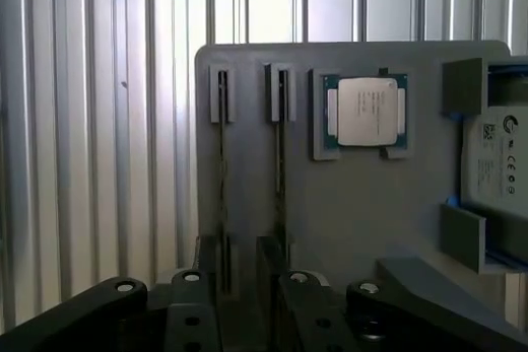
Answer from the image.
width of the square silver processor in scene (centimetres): 4.8
